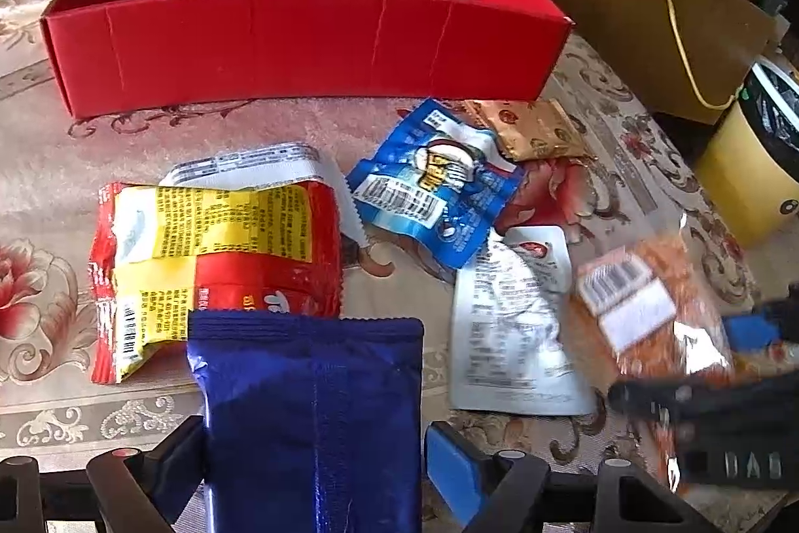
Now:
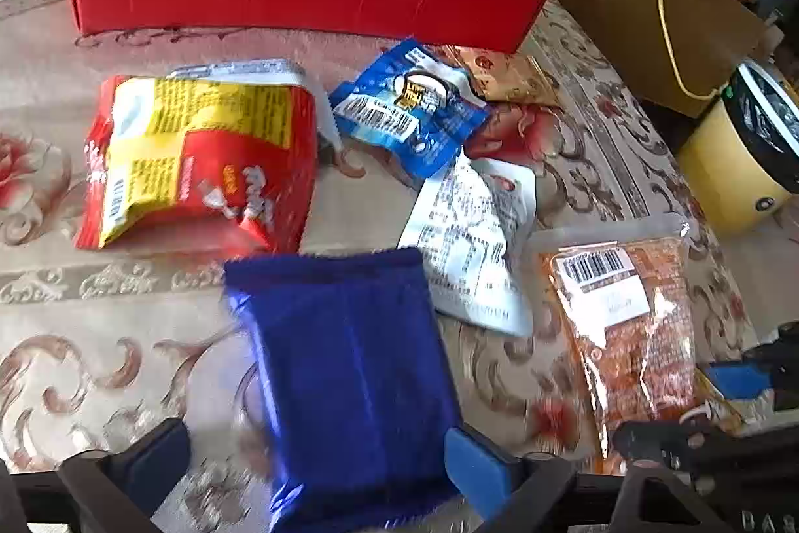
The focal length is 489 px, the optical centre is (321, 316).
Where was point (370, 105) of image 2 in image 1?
[392, 187]
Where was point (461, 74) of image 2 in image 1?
[485, 136]
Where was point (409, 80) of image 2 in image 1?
[432, 152]
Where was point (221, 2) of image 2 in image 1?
[220, 76]
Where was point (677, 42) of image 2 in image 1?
[691, 51]
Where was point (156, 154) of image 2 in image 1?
[166, 284]
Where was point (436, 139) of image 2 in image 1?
[466, 221]
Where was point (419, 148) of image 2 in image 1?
[448, 233]
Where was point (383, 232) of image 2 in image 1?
hidden
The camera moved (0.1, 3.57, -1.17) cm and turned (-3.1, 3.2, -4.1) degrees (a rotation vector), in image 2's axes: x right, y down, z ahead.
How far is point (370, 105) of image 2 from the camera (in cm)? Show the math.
Match in image 1: (392, 187)
Lens distortion: too large to triangulate
Depth by eye ≈ 22.1 cm
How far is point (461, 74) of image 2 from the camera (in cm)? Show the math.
Match in image 1: (485, 136)
Lens distortion: too large to triangulate
Depth by eye ≈ 24.1 cm
